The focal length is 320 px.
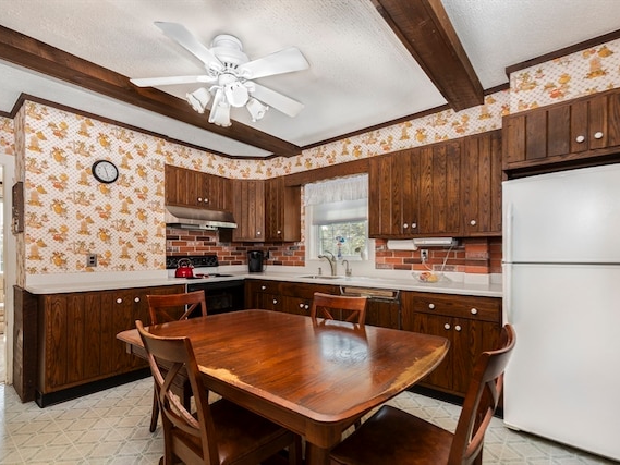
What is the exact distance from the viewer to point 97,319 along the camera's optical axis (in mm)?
2697

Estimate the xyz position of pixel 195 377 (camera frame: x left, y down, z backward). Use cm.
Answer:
(37, 47, -106)

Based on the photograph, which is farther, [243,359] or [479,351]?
[479,351]

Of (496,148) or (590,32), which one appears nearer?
(590,32)

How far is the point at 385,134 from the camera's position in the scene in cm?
342

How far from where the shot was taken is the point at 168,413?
51.1 inches

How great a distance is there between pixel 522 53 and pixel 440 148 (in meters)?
0.84

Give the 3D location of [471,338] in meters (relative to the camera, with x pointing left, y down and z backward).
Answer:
(-1.16, 0.76, -2.35)

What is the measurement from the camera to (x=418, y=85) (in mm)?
2605

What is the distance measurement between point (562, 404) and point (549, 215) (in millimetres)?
1110

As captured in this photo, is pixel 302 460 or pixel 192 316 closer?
pixel 302 460

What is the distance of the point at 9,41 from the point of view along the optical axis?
1.90 metres

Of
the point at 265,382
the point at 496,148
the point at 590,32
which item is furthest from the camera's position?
the point at 496,148

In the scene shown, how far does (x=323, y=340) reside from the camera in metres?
1.61

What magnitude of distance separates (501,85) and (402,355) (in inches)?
95.2

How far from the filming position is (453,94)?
251 centimetres

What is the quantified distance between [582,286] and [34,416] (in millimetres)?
3722

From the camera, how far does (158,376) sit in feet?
4.21

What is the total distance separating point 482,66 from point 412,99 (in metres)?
0.60

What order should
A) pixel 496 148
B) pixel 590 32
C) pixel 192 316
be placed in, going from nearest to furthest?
pixel 590 32, pixel 496 148, pixel 192 316

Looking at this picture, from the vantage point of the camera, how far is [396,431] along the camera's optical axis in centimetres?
131

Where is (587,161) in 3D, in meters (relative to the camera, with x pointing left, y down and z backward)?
(-1.77, -0.45, -2.08)

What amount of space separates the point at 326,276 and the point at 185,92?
2.39m
